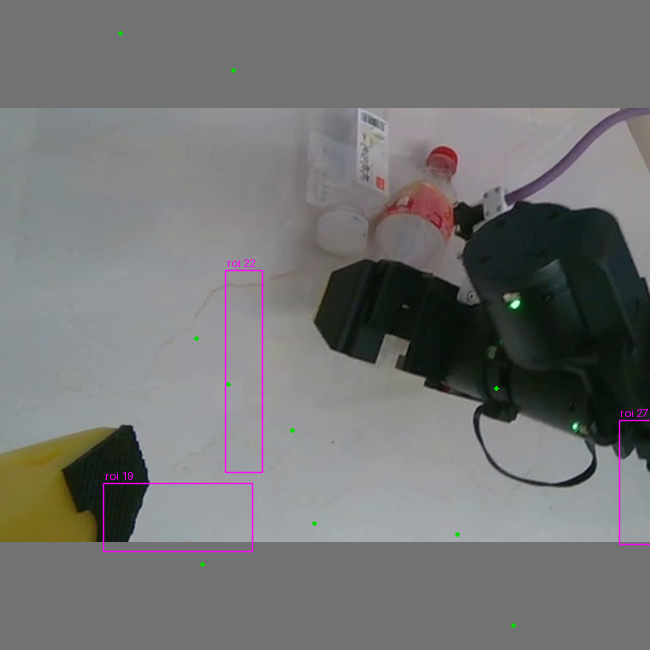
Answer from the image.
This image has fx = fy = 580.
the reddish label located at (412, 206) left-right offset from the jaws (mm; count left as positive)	+3
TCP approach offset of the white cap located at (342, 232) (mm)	344
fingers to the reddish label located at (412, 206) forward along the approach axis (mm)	380
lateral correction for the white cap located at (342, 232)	left
